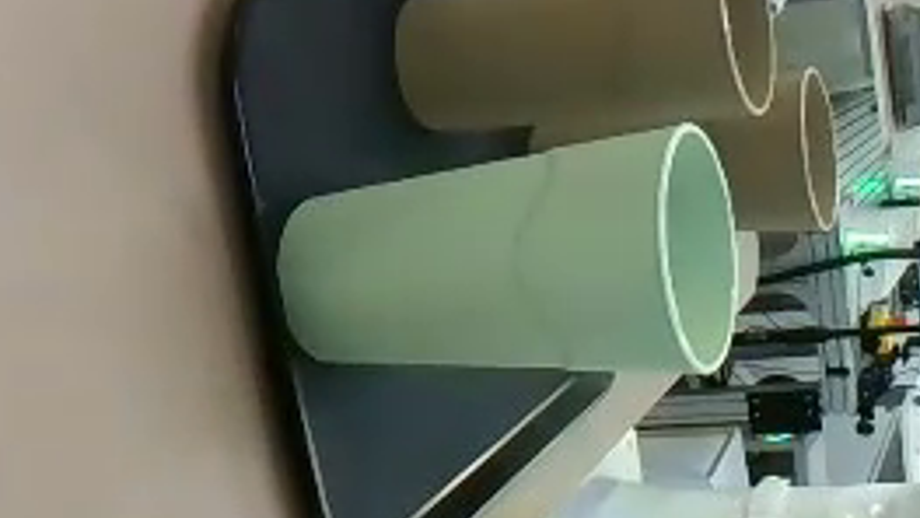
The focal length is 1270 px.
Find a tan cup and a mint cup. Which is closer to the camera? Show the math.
Tan cup: at (585, 22), depth ≈ 51.5 cm
Mint cup: at (519, 250), depth ≈ 42.0 cm
Depths: 42.0 < 51.5
Closer to the camera: mint cup
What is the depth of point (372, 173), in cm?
53.6
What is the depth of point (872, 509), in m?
1.012
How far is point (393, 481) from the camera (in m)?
0.535
